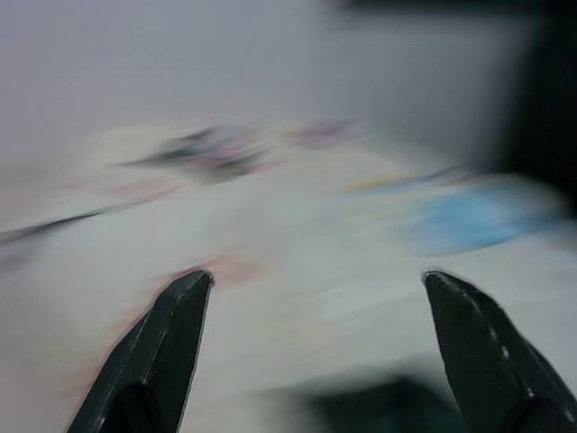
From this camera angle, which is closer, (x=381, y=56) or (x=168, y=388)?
(x=168, y=388)

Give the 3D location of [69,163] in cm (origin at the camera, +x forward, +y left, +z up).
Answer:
(86.1, 52.3, 12.6)

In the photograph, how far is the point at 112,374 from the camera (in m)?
0.07

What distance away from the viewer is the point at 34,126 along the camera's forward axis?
0.84m

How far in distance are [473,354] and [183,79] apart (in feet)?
2.92

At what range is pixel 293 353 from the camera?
290mm

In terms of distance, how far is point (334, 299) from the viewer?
12.86 inches

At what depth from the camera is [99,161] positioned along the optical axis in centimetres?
86.1

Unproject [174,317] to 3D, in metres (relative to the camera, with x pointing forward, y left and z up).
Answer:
(0.081, 0.026, -0.022)

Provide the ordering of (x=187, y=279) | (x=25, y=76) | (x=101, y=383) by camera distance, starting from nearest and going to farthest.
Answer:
(x=101, y=383)
(x=187, y=279)
(x=25, y=76)

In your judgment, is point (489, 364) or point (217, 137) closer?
point (489, 364)

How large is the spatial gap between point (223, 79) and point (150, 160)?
0.835 feet

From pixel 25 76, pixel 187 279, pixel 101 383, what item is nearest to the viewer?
pixel 101 383

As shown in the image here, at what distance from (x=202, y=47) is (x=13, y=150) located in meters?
0.50

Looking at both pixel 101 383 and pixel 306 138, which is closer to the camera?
pixel 101 383

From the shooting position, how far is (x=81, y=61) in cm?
83.0

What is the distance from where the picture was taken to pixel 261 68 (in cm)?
86.0

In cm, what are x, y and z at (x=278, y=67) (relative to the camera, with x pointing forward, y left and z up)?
(86.5, 3.0, 35.5)

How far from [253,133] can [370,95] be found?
0.31m

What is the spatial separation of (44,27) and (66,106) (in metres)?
0.18

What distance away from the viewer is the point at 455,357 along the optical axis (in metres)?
0.09

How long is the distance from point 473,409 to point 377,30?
954 millimetres

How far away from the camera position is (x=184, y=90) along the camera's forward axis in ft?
2.79
